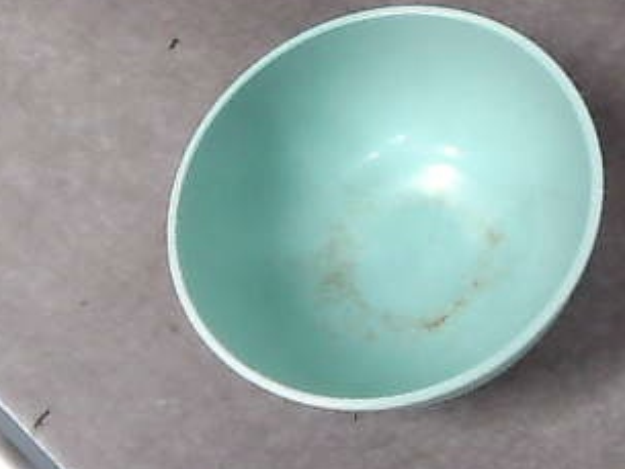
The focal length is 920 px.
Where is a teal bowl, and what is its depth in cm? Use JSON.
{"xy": [384, 207], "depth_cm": 31.0}
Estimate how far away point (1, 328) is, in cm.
36.0
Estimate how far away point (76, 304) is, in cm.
35.0
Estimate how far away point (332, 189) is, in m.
0.313
